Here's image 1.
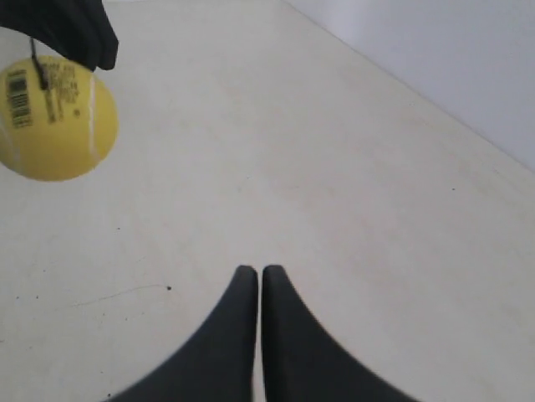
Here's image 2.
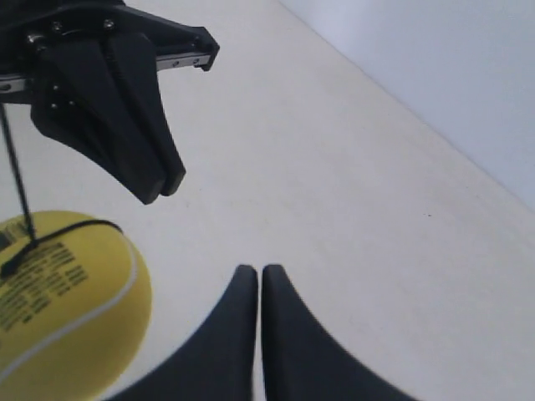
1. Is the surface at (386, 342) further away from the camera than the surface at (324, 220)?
No.
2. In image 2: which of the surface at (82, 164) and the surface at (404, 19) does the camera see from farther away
The surface at (404, 19).
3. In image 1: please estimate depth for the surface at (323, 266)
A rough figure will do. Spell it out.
Three hundred eighty millimetres.
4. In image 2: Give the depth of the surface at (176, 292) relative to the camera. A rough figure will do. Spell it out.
Three hundred fourteen millimetres.
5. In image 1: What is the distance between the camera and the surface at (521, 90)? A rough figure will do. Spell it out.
Five hundred twenty-two millimetres.
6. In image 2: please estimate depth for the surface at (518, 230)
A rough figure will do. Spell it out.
Four hundred fifty-six millimetres.
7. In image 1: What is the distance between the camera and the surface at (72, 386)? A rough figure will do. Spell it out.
Two hundred seventy-one millimetres.
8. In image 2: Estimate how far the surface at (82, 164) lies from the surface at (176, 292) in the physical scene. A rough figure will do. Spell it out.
One hundred seventy-six millimetres.
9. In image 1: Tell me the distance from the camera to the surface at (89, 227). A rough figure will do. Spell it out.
Three hundred seventy-seven millimetres.
